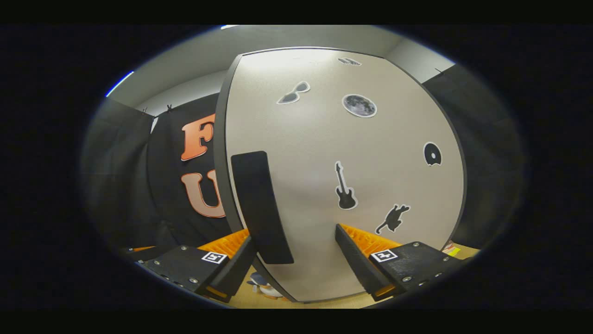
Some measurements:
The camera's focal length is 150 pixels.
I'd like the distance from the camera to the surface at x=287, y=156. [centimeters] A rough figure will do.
15 centimeters
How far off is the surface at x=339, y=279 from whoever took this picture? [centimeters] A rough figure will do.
14 centimeters
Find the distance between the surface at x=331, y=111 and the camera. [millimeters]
154 millimeters
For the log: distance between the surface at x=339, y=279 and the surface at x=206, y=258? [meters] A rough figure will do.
0.16 meters
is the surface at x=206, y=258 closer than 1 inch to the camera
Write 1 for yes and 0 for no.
0
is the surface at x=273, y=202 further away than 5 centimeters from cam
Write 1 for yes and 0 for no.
1
